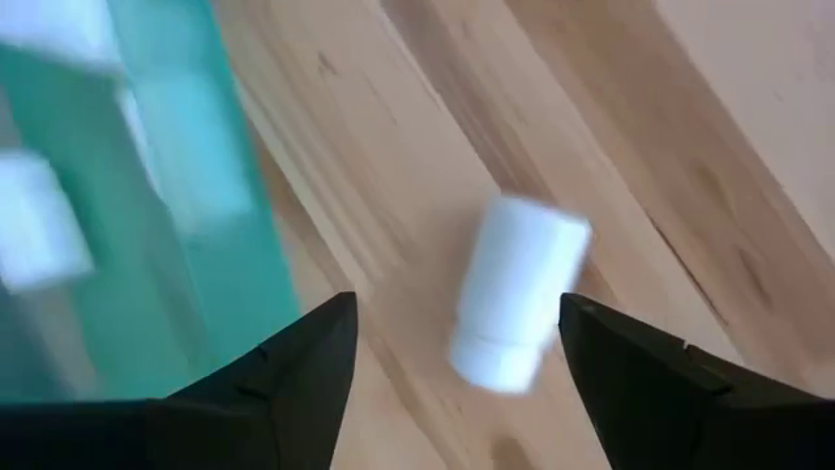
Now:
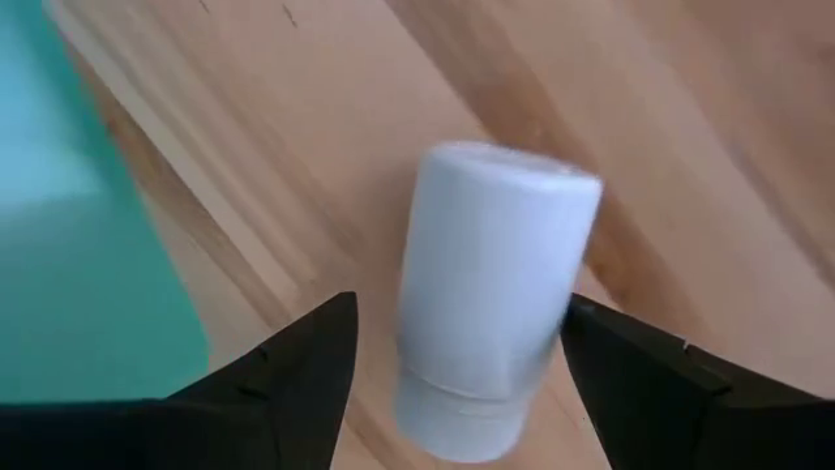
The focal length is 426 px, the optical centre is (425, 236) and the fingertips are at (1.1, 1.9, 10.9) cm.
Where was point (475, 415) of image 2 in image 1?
[503, 354]
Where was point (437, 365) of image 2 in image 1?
[482, 323]
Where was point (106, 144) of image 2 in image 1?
[257, 178]
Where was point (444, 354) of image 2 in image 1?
[489, 315]
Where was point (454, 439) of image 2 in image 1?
[485, 368]
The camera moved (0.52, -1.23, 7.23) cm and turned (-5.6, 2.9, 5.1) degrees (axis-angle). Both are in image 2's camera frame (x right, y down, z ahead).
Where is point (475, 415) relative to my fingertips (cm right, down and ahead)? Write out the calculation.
Same point in image 1: (503, 354)
Lens distortion: small
Without the rotation = (503, 354) rotated by (5.6, -2.9, -5.1) degrees = (488, 303)
Disparity in y = 303 - 415 = -112 px
Pixels from centre = 303 - 236 = 67 px
Depth = (focal length · move down - pixels from centre · move ahead) / disparity = (426 · (-1.23) - 67 · 7.23) / (-112) = (-523.98 - 484.41) / (-112) = -1008.39 / (-112) = 9.0 cm
Right of the camera = (x - centre x) · depth / focal length = (475 - 425) · 9.0 / 426 = 1.1 cm
Down from the camera = (y - centre y) · depth / focal length = (415 - 236) · 9.0 / 426 = 3.8 cm
From the fingertips = (right, down, depth) - fingertips = (1.1, 3.8, 9.0) - (1.1, 1.9, 10.9) = (0.0, 1.9, -1.9) cm
Between the fingers? maybe
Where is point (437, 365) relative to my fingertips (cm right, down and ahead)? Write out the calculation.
Same point in image 1: (482, 323)
Lens distortion: small
Without the rotation = (482, 323) rotated by (5.6, -2.9, -5.1) degrees = (465, 276)
Disparity in y = 276 - 365 = -89 px
Pixels from centre = 276 - 236 = 40 px
Depth = (focal length · move down - pixels from centre · move ahead) / disparity = (426 · (-1.23) - 40 · 7.23) / (-89) = (-523.98 - 289.2) / (-89) = -813.18 / (-89) = 9.1 cm
Right of the camera = (x - centre x) · depth / focal length = (437 - 425) · 9.1 / 426 = 0.3 cm
Down from the camera = (y - centre y) · depth / focal length = (365 - 236) · 9.1 / 426 = 2.8 cm
From the fingertips = (right, down, depth) - fingertips = (0.3, 2.8, 9.1) - (1.1, 1.9, 10.9) = (-0.8, 0.9, -1.8) cm
Between the fingers? yes
